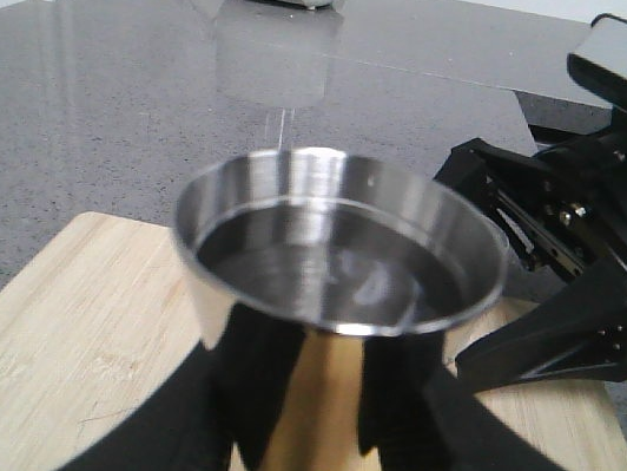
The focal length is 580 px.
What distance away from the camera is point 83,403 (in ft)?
0.741

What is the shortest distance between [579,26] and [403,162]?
0.856 meters

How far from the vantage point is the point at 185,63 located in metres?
0.625

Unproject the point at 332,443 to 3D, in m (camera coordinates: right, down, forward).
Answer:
(0.003, 0.031, 0.091)

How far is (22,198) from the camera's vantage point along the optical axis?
0.362 meters

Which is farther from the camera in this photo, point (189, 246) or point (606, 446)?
point (606, 446)

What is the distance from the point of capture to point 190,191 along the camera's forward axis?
0.293 feet

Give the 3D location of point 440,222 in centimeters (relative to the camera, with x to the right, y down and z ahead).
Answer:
(2.2, -0.2, 10.3)

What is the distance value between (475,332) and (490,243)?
211 mm

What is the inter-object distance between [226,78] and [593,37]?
1.418 ft

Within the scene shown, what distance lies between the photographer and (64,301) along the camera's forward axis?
10.52 inches

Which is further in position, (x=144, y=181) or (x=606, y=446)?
(x=144, y=181)

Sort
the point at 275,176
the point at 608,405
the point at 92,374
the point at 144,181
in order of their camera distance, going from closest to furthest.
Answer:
1. the point at 275,176
2. the point at 92,374
3. the point at 608,405
4. the point at 144,181

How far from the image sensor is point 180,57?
638 mm

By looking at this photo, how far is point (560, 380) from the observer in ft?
0.883

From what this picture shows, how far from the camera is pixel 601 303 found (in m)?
0.225

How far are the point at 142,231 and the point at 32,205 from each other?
0.088m

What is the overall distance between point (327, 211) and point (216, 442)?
0.143ft

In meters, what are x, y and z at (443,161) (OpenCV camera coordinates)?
(0.113, -0.065, 0.503)

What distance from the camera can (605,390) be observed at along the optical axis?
26.9 centimetres

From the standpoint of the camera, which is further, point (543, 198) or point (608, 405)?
point (543, 198)

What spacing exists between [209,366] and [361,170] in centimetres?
4.3

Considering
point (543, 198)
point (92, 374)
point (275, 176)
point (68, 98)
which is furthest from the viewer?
point (68, 98)
